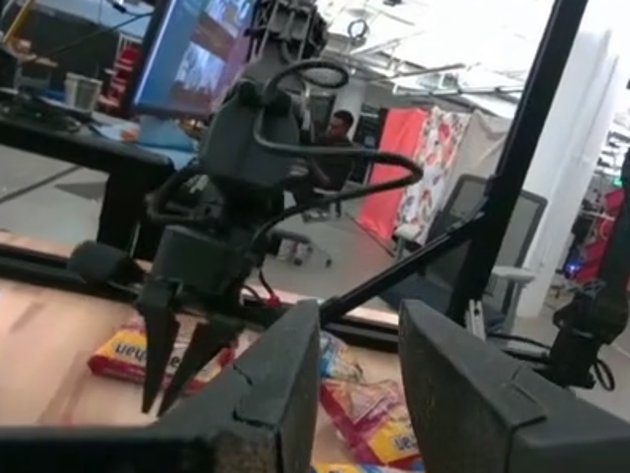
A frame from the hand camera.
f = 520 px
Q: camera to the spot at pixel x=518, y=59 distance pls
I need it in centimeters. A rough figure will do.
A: 492 centimeters.
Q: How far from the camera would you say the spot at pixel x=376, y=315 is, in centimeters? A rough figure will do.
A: 88 centimeters.
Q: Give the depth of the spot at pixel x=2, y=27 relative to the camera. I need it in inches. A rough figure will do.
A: 41 inches.
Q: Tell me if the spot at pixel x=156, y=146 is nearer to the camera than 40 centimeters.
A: No.
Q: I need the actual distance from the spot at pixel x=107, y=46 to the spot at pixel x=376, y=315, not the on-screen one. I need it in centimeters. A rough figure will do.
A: 458 centimeters.
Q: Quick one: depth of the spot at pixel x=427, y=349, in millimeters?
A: 86 millimeters.
